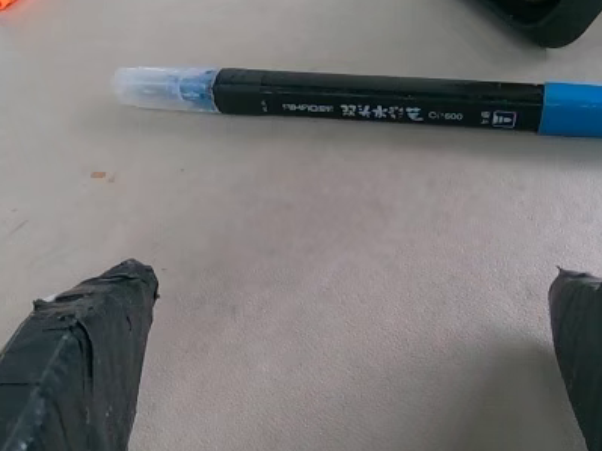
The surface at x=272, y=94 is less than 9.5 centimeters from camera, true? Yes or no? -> no
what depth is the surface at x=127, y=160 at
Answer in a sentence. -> I'd estimate 15.6 centimeters.
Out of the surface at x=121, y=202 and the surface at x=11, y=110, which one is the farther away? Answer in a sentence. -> My answer is the surface at x=11, y=110.
